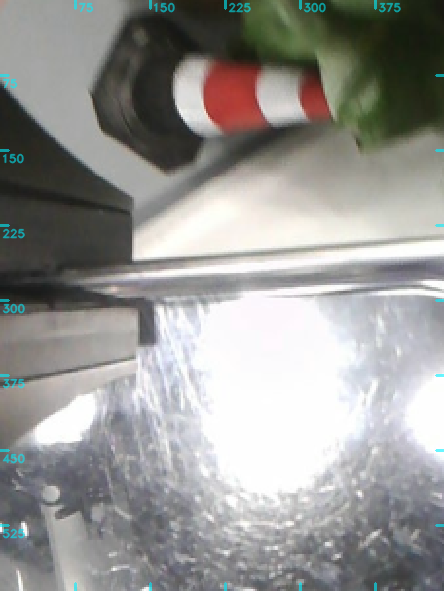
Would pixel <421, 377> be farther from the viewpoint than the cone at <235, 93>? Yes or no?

No.

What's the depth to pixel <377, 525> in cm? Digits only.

17.2

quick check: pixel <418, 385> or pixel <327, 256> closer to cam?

pixel <327, 256>

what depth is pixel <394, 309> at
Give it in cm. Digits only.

16.3

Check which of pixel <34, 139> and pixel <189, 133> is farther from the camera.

pixel <189, 133>

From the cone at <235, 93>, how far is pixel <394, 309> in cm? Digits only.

108.7

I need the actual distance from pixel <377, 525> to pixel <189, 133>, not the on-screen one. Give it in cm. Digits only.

119.7

